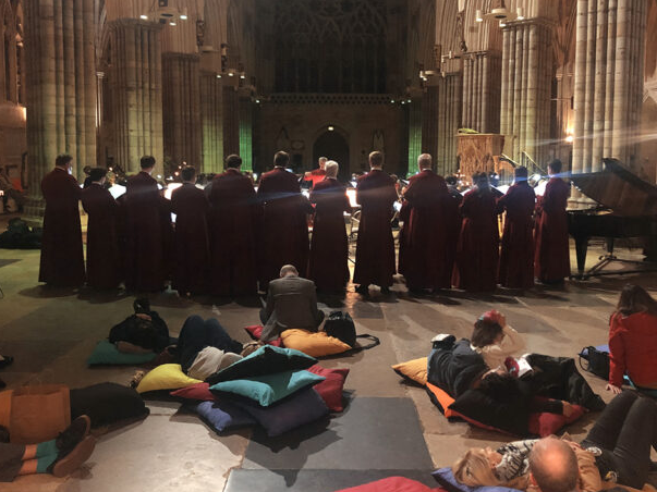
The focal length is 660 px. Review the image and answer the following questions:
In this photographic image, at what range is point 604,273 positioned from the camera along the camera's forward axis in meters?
9.88

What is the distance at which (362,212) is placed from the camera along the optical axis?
28.7ft

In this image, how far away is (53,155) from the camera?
512 inches

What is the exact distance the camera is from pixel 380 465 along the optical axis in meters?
3.98

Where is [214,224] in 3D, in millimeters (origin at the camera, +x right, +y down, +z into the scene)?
(-1444, -271, 8413)

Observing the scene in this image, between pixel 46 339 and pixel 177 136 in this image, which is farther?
pixel 177 136

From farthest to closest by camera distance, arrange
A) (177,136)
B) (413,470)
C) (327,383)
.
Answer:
(177,136) > (327,383) > (413,470)

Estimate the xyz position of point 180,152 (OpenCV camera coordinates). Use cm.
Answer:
(-517, -326, 2318)

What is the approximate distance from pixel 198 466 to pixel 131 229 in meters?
5.22

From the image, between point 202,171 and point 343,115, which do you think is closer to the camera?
point 202,171

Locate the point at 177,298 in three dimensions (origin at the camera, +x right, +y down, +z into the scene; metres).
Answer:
(-1.90, 0.66, 8.42)

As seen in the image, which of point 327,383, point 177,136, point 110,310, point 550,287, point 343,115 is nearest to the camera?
point 327,383

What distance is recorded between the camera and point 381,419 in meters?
4.66

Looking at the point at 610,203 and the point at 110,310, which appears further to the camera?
the point at 610,203

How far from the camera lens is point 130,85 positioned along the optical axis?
1819cm

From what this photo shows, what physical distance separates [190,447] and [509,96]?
1599 centimetres

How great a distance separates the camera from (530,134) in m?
17.6

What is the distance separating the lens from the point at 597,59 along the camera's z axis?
12.4 metres

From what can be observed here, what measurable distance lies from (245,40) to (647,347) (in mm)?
34351

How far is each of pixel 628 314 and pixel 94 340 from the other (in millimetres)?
4746

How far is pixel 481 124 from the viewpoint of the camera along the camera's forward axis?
22.0 meters

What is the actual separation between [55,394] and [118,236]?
4978mm

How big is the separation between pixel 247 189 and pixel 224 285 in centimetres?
125
